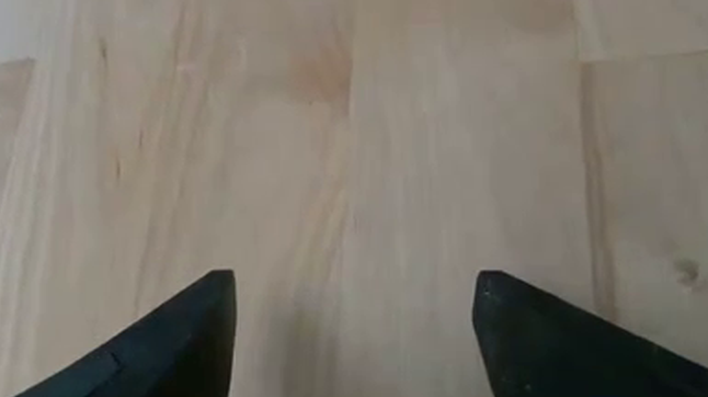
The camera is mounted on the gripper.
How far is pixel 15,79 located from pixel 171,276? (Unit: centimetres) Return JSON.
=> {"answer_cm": 8.0}
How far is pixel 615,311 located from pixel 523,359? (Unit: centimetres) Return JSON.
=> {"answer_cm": 2.6}
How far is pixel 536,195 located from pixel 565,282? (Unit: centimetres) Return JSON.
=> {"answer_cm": 1.7}
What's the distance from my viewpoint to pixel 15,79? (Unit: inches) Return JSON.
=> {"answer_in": 6.2}
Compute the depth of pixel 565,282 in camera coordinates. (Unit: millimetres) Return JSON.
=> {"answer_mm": 109}
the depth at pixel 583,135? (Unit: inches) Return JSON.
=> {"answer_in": 4.6}
